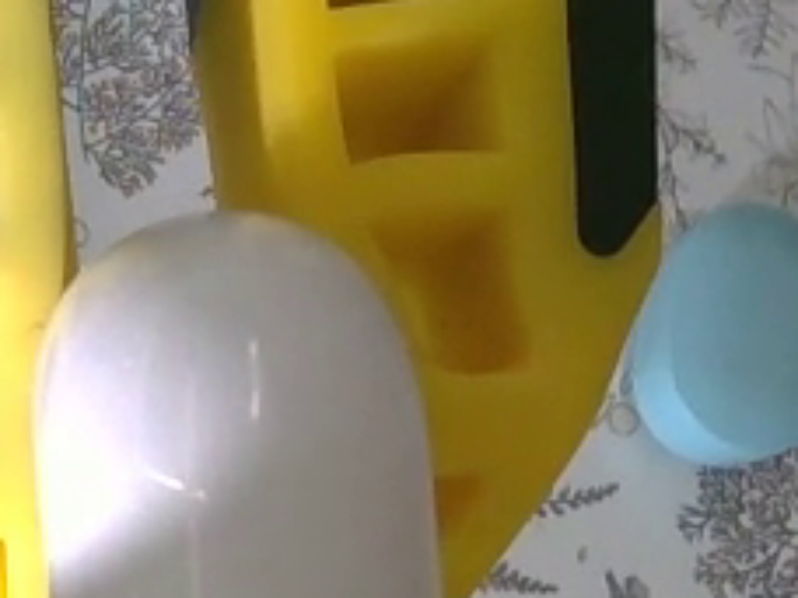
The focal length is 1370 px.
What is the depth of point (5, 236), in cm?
8.6
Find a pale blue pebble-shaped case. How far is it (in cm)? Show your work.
Location: (733, 372)
Opposite edges: (736, 204), (736, 463)
Size in pixels = 463 − 204 = 259 px
True size ≈ 5.9 cm
Depth = focal length × true size ÷ size in pixels = 1370 × 5.9 ÷ 259 = 31.2 cm
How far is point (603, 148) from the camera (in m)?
0.090
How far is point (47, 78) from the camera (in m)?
0.084
